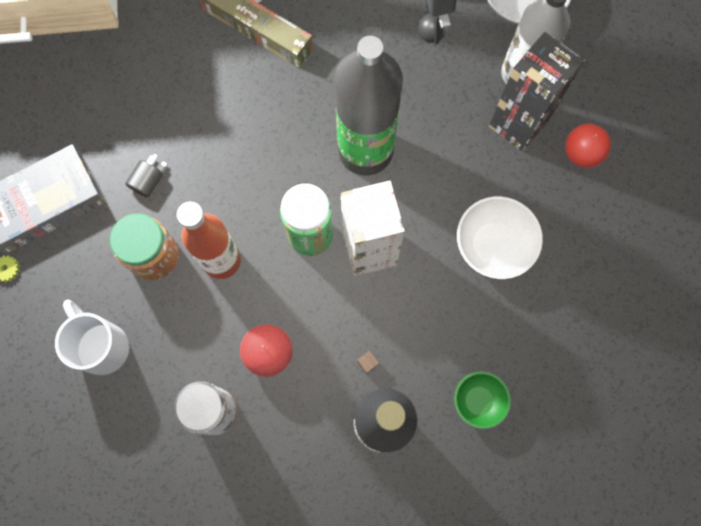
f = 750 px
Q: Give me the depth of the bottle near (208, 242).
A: about 0.984 m
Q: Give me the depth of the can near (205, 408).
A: about 0.971 m
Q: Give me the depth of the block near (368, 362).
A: about 1.084 m
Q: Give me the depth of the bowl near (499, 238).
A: about 1.149 m
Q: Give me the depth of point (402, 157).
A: about 1.186 m
